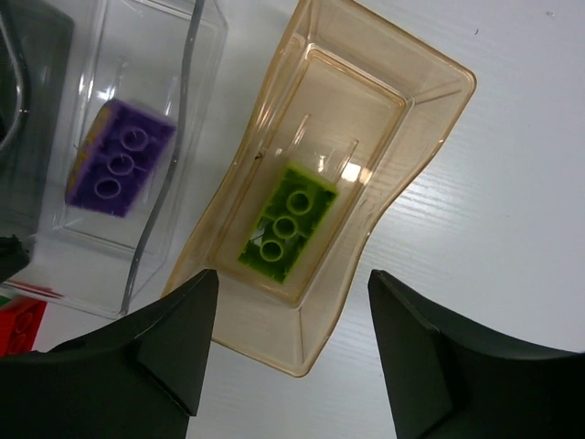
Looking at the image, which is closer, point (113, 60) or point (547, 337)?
point (113, 60)

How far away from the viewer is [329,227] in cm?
22.8

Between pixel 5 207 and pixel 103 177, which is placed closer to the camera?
pixel 103 177

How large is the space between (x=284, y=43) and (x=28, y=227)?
196 millimetres

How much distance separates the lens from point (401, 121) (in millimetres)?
213

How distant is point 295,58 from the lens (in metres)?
0.20

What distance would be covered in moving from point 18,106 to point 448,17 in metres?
0.23

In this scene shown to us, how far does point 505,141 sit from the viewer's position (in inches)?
8.56

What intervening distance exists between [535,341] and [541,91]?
16.6 centimetres

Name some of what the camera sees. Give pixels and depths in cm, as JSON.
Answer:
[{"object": "lime-green brick", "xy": [288, 229], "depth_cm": 20.0}, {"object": "pale orange bin", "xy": [430, 101], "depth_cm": 17.4}]

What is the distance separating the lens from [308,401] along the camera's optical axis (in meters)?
0.25

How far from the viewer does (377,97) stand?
21.0 centimetres

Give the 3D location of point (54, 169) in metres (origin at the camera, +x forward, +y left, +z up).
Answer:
(0.215, 0.148, 0.033)

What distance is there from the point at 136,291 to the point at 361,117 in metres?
0.18

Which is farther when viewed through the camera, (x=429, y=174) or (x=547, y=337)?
(x=547, y=337)

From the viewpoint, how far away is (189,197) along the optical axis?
0.725ft

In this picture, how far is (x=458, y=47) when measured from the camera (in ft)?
0.67

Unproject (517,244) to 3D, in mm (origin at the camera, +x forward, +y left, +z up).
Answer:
(232, -142, -13)
